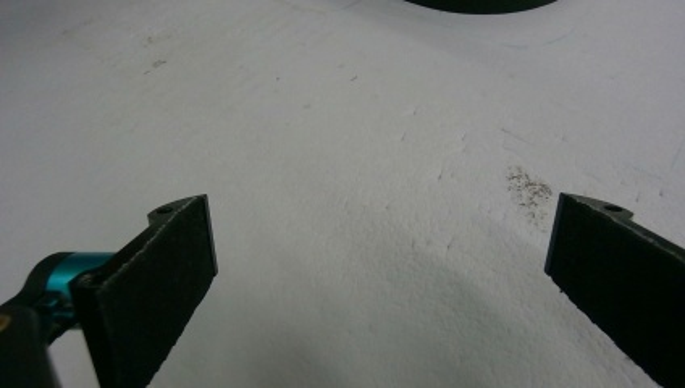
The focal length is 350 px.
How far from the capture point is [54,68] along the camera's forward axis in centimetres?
22.9

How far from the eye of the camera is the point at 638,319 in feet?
0.23

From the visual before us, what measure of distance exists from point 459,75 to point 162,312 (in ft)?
0.60

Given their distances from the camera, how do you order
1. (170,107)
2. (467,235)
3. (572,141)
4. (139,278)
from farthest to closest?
(170,107)
(572,141)
(467,235)
(139,278)

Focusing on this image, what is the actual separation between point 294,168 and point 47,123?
0.15 m

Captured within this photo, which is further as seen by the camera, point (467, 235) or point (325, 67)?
point (325, 67)

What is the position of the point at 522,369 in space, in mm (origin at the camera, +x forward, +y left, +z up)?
(109, -56, -55)

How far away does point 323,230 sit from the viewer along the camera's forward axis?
144 millimetres

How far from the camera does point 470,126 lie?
171 millimetres

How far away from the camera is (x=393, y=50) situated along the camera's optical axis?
0.695ft

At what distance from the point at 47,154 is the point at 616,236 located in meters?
0.24

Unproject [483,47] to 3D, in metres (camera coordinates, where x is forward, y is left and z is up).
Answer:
(0.207, -0.084, 0.086)

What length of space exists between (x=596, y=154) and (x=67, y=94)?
0.29 m

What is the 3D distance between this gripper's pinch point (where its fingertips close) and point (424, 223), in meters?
0.04

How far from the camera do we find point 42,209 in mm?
160

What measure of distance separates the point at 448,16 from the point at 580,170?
13.6 cm

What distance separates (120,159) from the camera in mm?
175

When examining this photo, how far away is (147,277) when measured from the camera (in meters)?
0.06

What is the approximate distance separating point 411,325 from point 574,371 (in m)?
0.05

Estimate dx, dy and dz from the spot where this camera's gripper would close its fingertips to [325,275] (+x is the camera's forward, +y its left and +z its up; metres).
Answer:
(0.020, 0.015, -0.024)

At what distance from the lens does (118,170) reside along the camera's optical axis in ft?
0.56

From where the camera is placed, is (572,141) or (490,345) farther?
(572,141)

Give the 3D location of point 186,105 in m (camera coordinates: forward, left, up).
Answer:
(0.196, 0.087, 0.049)

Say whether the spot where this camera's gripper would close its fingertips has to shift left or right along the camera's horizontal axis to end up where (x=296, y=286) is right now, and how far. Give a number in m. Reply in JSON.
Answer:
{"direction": "left", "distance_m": 0.026}

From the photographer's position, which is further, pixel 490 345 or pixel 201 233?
pixel 490 345

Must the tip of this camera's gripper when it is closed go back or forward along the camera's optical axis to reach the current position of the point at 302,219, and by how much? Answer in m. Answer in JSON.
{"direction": "forward", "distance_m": 0.035}

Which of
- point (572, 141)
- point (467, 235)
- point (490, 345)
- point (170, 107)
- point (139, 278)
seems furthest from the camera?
point (170, 107)
